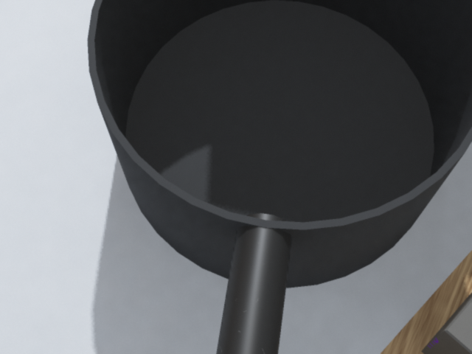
Between the spot at pixel x=432, y=344 and the spot at pixel x=341, y=80, the greater distance from the camera belongs to the spot at pixel x=341, y=80.
Looking at the spot at pixel x=380, y=223 and the spot at pixel x=393, y=115, the one further back is the spot at pixel x=393, y=115.
In camera coordinates, the spot at pixel x=66, y=345 has a depth of 39.6cm.
The distance from the camera to the spot at pixel x=396, y=149 comes out to 43.1cm.
